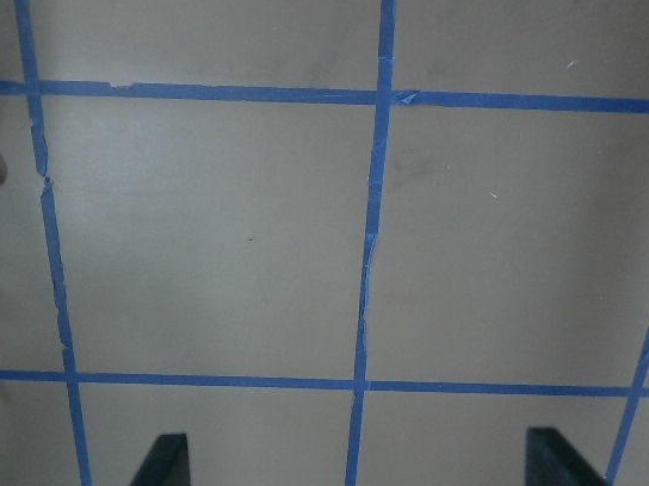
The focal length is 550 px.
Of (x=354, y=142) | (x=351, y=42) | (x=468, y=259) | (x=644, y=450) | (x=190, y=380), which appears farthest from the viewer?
(x=644, y=450)

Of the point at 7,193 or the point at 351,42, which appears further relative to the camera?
the point at 7,193

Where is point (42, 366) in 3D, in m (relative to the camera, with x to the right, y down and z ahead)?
(-0.235, 0.103, 0.456)

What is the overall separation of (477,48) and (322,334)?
0.24m

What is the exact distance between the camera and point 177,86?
14.91 inches

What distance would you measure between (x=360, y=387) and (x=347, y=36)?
279mm

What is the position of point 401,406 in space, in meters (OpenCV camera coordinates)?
(0.066, 0.141, 0.476)

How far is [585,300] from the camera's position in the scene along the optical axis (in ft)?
1.45

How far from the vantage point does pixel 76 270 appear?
42.6 centimetres

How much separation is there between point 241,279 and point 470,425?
0.782 ft

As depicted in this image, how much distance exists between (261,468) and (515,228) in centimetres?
30.4

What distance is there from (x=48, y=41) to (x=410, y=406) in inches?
15.51

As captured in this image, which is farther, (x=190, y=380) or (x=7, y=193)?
(x=190, y=380)

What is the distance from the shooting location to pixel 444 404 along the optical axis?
1.563ft

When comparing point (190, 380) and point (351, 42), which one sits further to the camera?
point (190, 380)

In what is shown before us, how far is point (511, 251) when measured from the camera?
42.7 cm

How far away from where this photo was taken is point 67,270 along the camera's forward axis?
0.43 meters

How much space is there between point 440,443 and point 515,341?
0.382ft

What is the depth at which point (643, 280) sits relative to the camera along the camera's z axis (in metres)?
0.44

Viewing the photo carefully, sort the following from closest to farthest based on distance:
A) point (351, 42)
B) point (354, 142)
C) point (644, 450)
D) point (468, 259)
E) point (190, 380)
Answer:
point (351, 42)
point (354, 142)
point (468, 259)
point (190, 380)
point (644, 450)

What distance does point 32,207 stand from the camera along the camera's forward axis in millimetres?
407

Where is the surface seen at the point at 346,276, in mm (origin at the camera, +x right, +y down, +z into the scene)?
(17, 26, 432)

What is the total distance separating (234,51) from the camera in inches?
14.63
